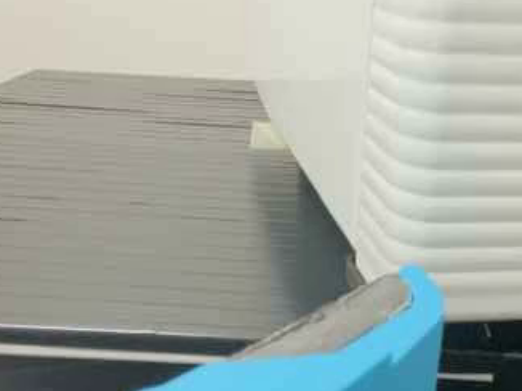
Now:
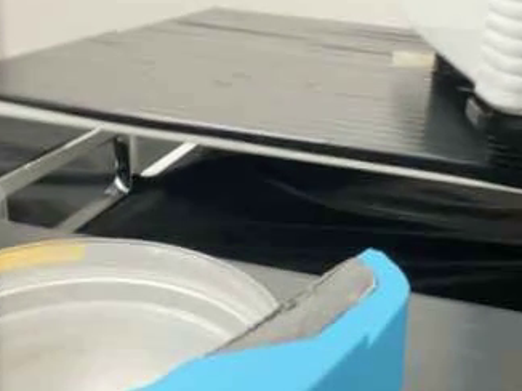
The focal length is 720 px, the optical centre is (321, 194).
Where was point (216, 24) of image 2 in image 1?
[30, 100]
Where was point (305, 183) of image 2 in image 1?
hidden
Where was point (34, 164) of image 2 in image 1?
out of view
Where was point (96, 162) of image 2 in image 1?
out of view
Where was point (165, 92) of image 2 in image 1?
out of view
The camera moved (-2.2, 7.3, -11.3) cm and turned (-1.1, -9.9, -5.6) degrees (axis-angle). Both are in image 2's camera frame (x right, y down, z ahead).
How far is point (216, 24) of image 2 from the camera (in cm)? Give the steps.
In image 1: (30, 100)
Lens distortion: small
Corrected for the turn = (30, 100) rotated by (1.1, 9.9, 5.6) degrees = (176, 70)
Shift in y = 70 − 24 = 46 px
Pixels from centre = 70 − 194 = -124 px
Depth = (focal length × move down − pixels from centre × move ahead) ÷ shift = (720 × 7.3 − (-124) × (-11.3)) ÷ 46 = (5256 − 1401.2) ÷ 46 = 3854.8 ÷ 46 = 83.8 cm
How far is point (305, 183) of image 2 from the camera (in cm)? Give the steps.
In image 1: hidden, so can't triangulate
Depth by eye ≈ 82.8 cm
